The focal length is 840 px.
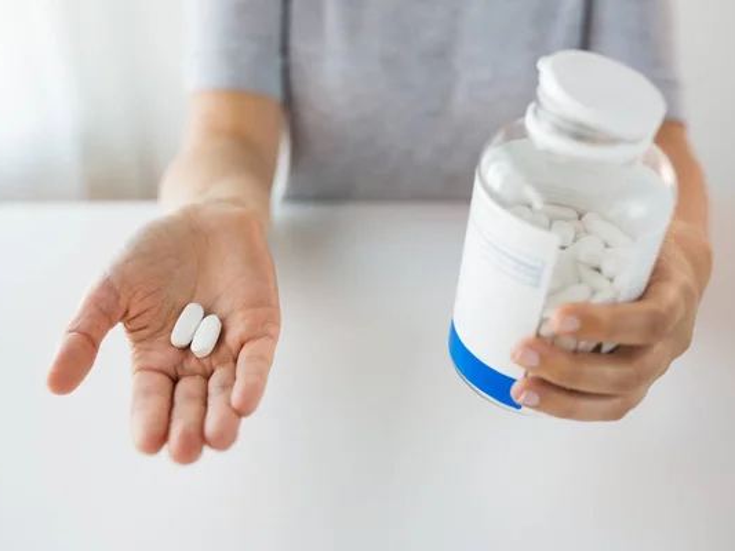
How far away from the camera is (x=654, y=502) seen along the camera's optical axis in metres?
0.53

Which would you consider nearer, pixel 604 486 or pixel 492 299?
pixel 492 299

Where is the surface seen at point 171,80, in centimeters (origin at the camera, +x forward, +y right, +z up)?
(107, -25, 25)

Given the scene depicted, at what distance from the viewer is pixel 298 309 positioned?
65 cm

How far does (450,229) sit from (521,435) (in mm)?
230

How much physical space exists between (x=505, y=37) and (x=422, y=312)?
0.28 meters

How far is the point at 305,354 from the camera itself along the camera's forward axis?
0.62 metres

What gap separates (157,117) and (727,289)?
0.74 metres

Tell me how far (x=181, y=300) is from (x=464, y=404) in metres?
0.21

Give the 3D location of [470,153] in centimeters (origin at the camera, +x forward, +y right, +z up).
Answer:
(83, 10, 12)

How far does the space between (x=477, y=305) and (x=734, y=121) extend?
80cm

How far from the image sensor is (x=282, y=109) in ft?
2.70

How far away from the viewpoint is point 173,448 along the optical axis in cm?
44

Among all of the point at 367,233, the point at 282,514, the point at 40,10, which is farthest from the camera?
the point at 40,10

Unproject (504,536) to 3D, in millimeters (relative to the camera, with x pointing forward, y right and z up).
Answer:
(513, 83, -160)

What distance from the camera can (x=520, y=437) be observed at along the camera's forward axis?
1.87 ft

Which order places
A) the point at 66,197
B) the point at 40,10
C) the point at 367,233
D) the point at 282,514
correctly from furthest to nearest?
the point at 66,197 > the point at 40,10 > the point at 367,233 > the point at 282,514

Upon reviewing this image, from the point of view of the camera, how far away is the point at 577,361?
458mm

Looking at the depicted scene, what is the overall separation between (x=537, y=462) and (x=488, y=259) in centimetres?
18

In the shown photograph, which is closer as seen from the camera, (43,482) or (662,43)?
(43,482)

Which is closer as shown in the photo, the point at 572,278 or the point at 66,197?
the point at 572,278

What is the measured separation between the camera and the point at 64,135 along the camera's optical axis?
98cm

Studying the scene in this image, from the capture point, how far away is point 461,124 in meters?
0.81
